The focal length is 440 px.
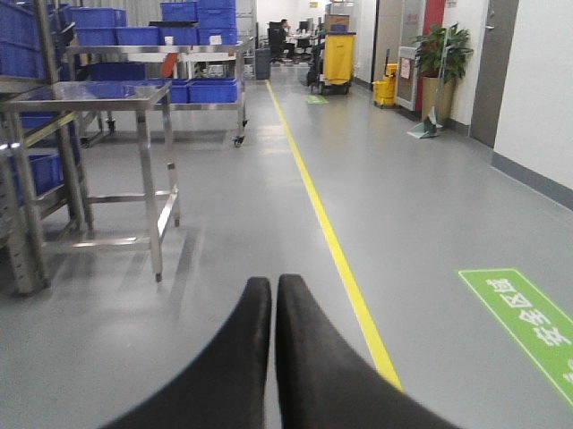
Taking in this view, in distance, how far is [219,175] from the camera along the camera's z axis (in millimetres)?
3242

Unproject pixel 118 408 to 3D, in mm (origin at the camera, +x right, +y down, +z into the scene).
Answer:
(-453, 610, 1267)

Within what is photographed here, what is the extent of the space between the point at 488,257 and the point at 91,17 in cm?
360.7

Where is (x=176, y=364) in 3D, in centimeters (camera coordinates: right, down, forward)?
(-32.6, 54.8, 143.4)

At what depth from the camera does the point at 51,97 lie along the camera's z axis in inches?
67.38

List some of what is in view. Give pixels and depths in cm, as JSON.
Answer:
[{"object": "steel table", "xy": [90, 94], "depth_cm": 180.1}]

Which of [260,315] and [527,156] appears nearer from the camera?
[260,315]

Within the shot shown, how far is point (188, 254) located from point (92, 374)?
31.25 inches

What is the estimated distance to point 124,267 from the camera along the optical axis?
6.593 ft

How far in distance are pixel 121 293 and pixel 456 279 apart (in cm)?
140.3

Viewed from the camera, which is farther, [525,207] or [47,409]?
[525,207]

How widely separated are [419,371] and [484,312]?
1.488 ft

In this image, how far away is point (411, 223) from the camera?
8.005 ft

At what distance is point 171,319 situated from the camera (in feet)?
5.42

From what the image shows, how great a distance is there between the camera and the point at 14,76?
186.0 centimetres

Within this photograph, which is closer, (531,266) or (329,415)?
(329,415)

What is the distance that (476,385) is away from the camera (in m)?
1.34

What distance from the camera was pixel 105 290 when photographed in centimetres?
184.1
